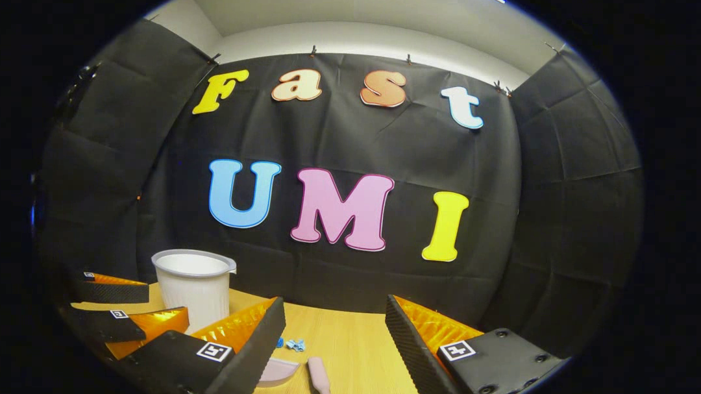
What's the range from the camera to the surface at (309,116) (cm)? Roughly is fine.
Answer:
81 centimetres
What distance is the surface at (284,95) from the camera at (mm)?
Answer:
842 millimetres
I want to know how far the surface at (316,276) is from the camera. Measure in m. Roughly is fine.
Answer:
0.71 metres
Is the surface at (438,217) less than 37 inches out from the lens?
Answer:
Yes
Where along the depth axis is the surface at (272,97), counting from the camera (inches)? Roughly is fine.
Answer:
33 inches
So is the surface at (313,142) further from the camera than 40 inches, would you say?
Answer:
No
